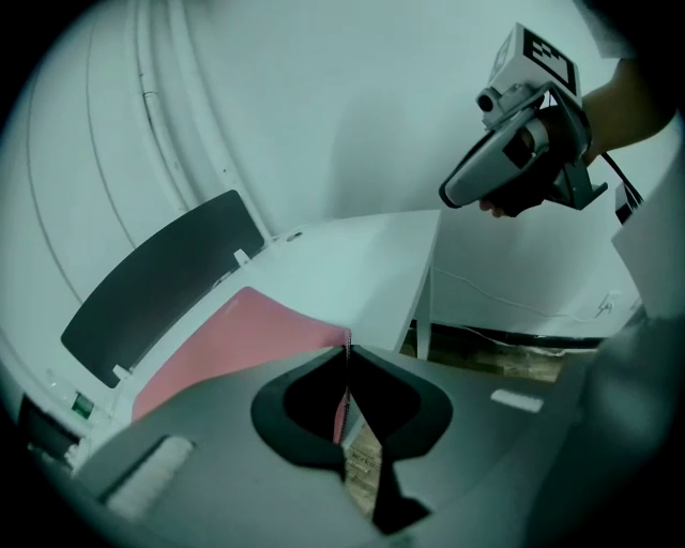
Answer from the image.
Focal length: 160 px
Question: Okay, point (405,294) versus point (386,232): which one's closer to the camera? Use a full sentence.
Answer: Comparing how far point (405,294) and point (386,232) are from the camera, the nearer is point (405,294).

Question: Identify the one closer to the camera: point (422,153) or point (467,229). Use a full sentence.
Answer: Between point (422,153) and point (467,229), the one closer to the camera is point (422,153).

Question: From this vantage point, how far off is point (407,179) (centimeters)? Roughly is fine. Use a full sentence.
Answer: From the look of it, point (407,179) is 44 cm from the camera.

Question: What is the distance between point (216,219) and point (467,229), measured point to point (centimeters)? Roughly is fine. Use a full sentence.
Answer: Between point (216,219) and point (467,229), the distance is 80 cm.

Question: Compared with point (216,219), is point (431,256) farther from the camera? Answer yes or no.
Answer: No

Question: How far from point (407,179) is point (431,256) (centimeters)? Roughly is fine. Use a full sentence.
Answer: The actual distance between point (431,256) and point (407,179) is close to 32 cm.

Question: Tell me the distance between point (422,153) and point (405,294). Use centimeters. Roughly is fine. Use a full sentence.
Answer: The vector from point (422,153) to point (405,294) has a length of 43 cm.

